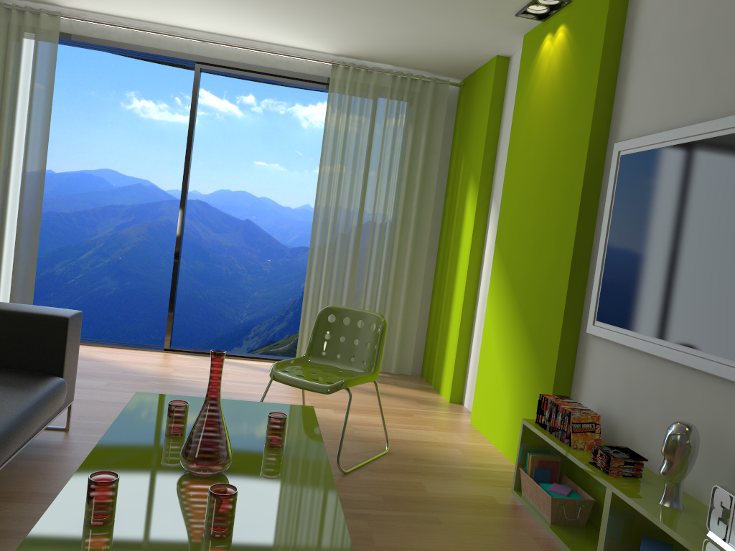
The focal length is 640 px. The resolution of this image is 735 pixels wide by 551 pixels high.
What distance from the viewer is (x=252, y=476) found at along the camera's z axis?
6.82 ft

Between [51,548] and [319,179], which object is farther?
[319,179]

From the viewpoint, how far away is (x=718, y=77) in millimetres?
2451

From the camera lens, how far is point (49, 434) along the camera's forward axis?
125 inches

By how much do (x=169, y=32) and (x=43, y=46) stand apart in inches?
37.3

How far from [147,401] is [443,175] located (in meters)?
3.61

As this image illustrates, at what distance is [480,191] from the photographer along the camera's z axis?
478cm

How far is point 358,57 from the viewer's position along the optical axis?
523 cm

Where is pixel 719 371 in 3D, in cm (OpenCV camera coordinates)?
(123, 33, 222)

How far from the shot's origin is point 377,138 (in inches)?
212

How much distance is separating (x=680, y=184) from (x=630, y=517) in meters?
1.31

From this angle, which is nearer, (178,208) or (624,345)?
(624,345)

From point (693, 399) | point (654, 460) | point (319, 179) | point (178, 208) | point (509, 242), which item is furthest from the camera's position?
point (178, 208)

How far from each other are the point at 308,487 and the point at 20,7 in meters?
4.62

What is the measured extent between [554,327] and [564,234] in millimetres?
487

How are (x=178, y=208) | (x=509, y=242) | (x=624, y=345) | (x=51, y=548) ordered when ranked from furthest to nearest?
(x=178, y=208), (x=509, y=242), (x=624, y=345), (x=51, y=548)

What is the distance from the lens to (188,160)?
5.31 metres

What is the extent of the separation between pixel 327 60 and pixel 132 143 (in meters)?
6.71

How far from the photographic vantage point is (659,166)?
2709mm

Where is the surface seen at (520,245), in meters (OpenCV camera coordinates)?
(0.93, -0.19, 3.89)

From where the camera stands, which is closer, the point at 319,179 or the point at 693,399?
the point at 693,399

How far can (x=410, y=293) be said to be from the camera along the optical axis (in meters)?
5.54

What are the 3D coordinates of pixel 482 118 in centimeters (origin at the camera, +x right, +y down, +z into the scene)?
(88, -120, 487)
